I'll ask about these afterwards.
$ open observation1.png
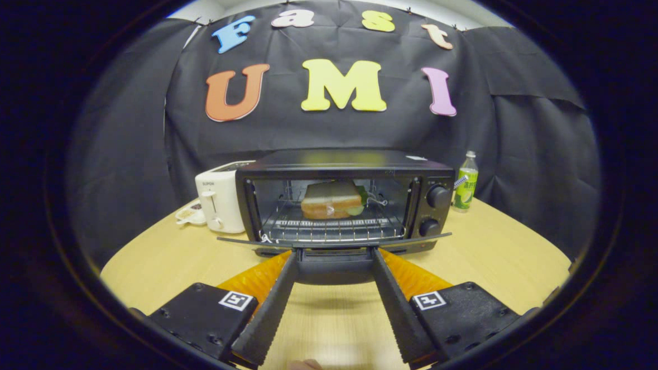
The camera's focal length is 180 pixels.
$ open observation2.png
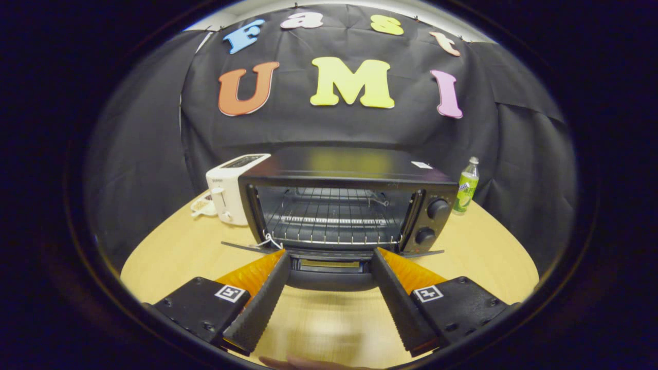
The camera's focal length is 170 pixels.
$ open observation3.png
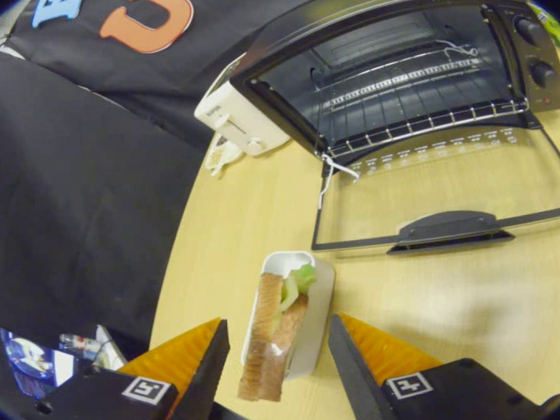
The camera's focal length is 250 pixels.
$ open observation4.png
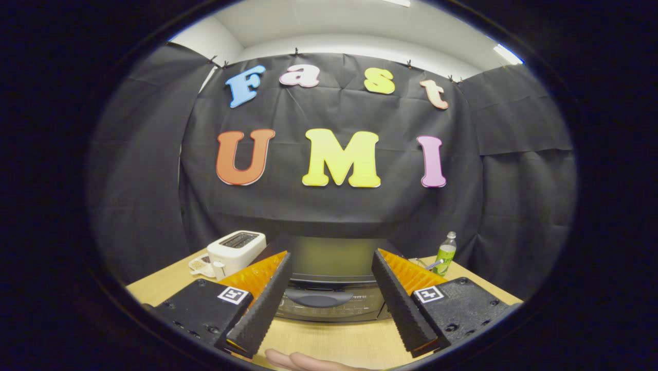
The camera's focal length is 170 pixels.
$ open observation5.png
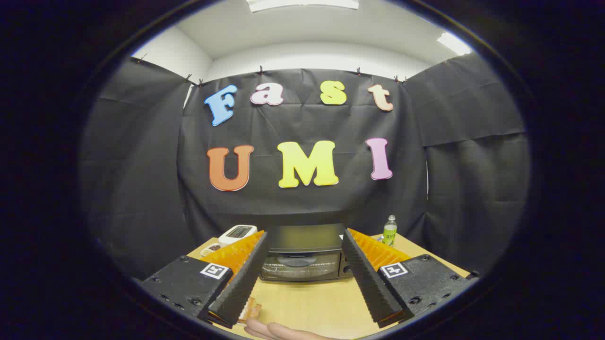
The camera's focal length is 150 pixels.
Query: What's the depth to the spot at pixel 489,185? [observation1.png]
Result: Approximately 0.716 m.
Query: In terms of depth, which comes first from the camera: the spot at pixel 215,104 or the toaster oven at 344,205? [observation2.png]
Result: the toaster oven at 344,205
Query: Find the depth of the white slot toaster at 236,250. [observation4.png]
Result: Roughly 0.349 m.
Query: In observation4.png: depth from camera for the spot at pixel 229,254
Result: The camera is 0.322 m from the spot at pixel 229,254.
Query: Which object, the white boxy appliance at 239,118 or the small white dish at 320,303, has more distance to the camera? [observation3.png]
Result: The white boxy appliance is further.
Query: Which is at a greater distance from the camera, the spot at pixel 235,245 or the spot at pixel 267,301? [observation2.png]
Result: Farther: the spot at pixel 235,245
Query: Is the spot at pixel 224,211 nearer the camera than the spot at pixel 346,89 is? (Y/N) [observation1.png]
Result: Y
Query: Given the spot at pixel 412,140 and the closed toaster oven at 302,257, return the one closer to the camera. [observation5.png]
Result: The closed toaster oven at 302,257 is closer to the camera.
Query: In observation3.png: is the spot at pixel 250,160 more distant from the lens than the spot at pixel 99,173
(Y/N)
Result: N
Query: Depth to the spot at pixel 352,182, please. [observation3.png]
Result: I'd estimate 0.307 m.
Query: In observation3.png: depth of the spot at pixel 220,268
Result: Its depth is about 0.379 m.
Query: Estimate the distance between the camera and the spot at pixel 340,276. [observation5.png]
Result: Maybe 0.370 m.
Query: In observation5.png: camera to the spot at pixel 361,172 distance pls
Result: Maybe 0.878 m.
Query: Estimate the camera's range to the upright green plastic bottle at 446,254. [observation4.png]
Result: Approximately 0.381 m.
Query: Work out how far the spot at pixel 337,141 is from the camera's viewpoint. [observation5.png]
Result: It's about 0.920 m away.
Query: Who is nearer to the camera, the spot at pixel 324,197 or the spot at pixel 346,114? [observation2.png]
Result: The spot at pixel 324,197, by the look of it.
